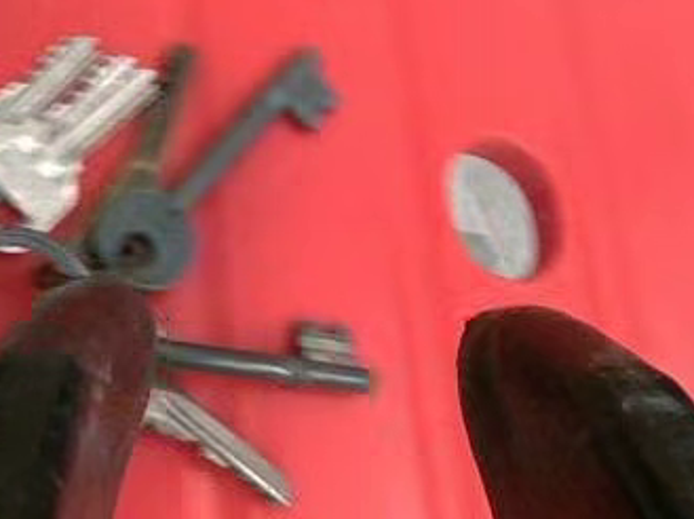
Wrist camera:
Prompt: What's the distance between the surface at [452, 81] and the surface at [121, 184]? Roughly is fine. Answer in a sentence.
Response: I get 3 inches.

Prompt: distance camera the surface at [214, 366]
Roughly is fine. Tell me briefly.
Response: Somewhere near 6 inches.

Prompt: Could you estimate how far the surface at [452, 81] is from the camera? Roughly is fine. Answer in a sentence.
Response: I'd estimate 8 inches.

